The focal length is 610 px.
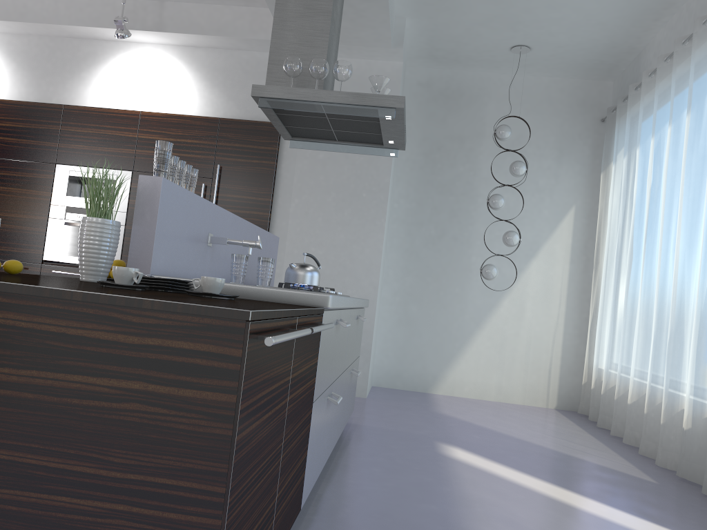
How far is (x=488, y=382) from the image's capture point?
6.43m

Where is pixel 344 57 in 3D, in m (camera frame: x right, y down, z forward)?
(-0.09, -2.00, 5.90)

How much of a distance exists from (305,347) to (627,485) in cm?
256

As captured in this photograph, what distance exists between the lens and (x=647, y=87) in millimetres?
5203

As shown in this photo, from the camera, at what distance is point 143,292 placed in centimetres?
174

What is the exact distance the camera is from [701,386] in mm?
3747

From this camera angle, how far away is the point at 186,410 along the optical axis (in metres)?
1.27

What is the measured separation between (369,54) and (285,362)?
4.66 m

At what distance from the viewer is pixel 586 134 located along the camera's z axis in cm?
650

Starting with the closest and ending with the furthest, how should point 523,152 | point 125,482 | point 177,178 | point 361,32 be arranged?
point 125,482, point 177,178, point 361,32, point 523,152

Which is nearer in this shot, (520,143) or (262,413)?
(262,413)

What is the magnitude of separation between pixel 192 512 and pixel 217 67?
5.45 metres

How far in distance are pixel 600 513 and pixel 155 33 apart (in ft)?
17.8

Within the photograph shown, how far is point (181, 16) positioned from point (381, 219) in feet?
8.81

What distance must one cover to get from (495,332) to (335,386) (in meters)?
3.76

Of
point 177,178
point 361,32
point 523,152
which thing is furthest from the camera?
point 523,152

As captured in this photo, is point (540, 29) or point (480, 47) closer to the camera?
point (540, 29)

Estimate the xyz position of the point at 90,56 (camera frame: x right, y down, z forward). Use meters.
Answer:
(-2.64, -2.09, 6.15)

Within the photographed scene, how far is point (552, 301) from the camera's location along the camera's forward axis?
6.42 m

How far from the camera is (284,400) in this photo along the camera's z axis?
1733mm

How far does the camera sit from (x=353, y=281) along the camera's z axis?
5.76m

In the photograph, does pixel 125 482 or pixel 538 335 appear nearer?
pixel 125 482

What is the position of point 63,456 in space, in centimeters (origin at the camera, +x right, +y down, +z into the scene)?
(-61, 40, 128)
